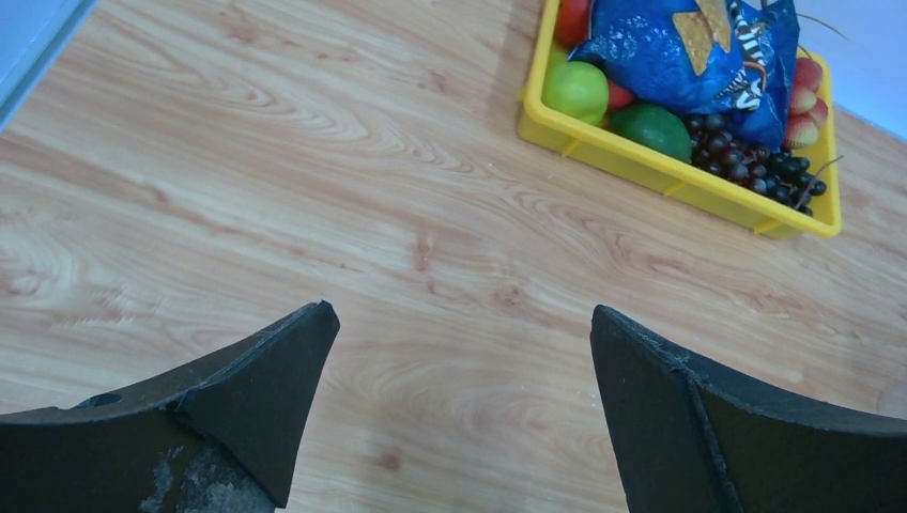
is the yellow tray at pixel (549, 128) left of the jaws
no

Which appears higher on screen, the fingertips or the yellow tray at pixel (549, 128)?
the yellow tray at pixel (549, 128)

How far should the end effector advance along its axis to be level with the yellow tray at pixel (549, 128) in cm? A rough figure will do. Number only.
29

